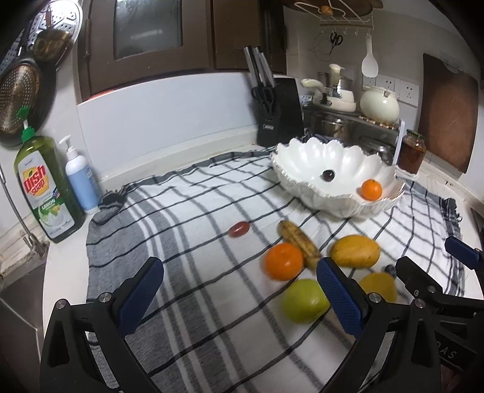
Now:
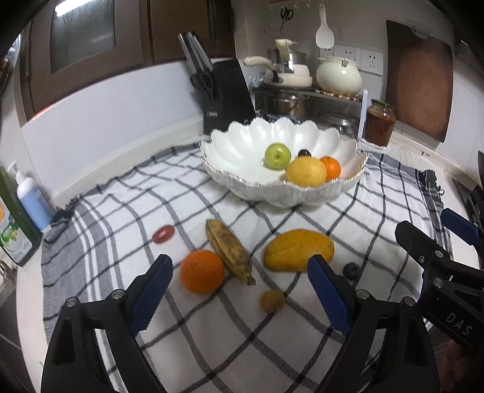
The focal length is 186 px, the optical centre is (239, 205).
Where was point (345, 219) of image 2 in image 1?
[384, 232]
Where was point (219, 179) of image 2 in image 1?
[291, 187]
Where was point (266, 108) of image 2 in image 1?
[313, 127]
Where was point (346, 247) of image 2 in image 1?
[385, 253]
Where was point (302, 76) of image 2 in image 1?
[347, 102]
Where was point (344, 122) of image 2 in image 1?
[381, 149]
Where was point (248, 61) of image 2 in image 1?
[305, 83]
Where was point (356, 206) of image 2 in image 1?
[392, 223]
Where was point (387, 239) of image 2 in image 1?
[415, 252]
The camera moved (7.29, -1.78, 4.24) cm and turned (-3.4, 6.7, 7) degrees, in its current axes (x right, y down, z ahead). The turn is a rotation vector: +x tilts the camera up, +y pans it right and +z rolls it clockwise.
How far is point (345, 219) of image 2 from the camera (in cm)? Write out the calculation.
In image 1: (384, 232)
Lens distortion: too large to triangulate
Depth by eye ≈ 23.9 cm
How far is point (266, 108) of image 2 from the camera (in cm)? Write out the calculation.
In image 1: (313, 127)
Lens distortion: too large to triangulate
Depth by eye ≈ 59.6 cm
